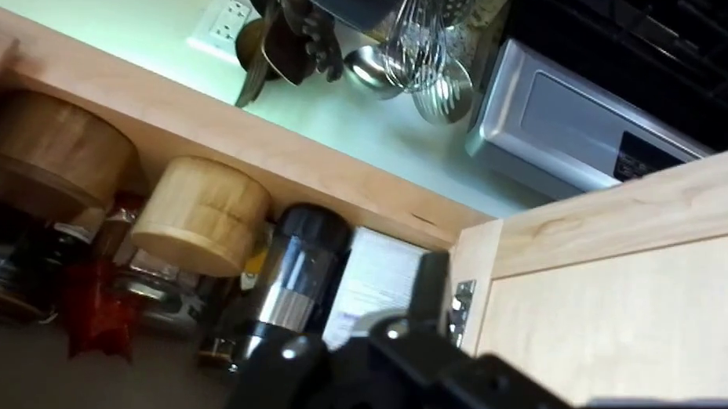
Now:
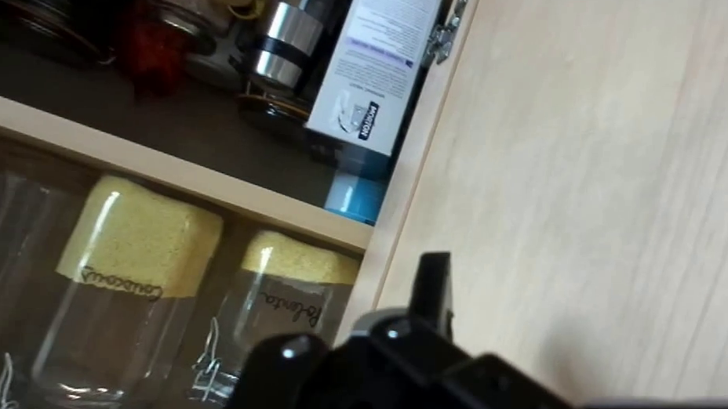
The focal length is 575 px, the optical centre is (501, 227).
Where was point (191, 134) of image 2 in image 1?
[134, 389]
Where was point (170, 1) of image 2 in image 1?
[138, 270]
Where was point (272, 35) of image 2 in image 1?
[263, 319]
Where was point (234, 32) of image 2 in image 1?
[202, 289]
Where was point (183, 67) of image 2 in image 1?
[137, 321]
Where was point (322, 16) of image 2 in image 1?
[313, 292]
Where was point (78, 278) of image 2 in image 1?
out of view
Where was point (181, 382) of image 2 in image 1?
out of view
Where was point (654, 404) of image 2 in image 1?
on the gripper
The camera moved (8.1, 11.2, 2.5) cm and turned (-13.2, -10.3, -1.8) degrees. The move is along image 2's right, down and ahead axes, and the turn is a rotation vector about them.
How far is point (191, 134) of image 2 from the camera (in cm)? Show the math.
Same point in image 1: (134, 389)
Lens distortion: small
Corrected for the turn = (134, 389) rotated by (13.2, 10.3, 1.8) degrees = (273, 236)
Parallax in y = 236 - 134 = 102 px
Pixels from centre = 236 - 227 = 9 px
Depth = (focal length × move down - pixels from centre × move ahead) / parallax = (575 × 11.2 - 9 × 2.5) / 102 = (6440 - 22.5) / 102 = 6417.5 / 102 = 62.9 cm
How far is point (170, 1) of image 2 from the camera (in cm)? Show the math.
Same point in image 1: (138, 270)
Lens distortion: small
Corrected for the turn = (138, 270) rotated by (13.2, 10.3, 1.8) degrees = (267, 129)
Parallax in y = 129 - 1 = 128 px
Pixels from centre = 129 - 227 = -98 px
Depth = (focal length × move down - pixels from centre × move ahead) / parallax = (575 × 11.2 - (-98) × 2.5) / 128 = (6440 - (-245)) / 128 = 6685 / 128 = 52.2 cm
